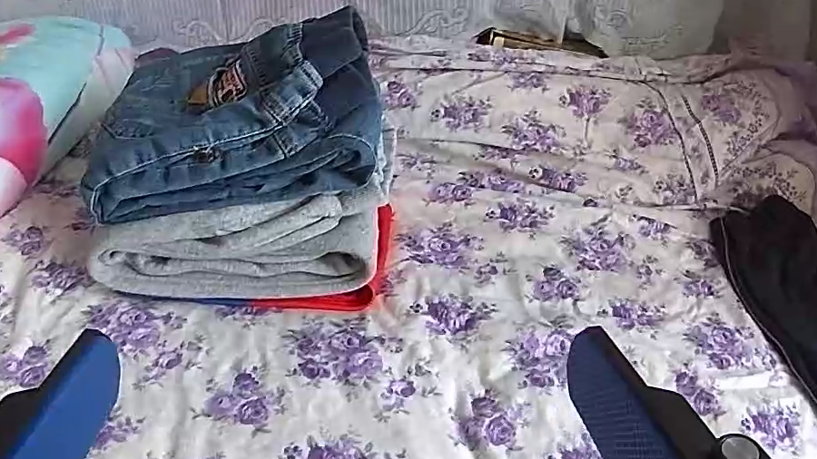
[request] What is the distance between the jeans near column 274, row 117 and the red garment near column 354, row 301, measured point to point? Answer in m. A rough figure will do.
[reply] 0.16m.
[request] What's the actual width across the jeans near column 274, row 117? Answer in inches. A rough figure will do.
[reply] 9in.
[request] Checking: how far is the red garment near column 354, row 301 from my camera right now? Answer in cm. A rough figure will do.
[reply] 43cm.
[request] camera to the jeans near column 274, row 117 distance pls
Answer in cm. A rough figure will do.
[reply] 37cm.
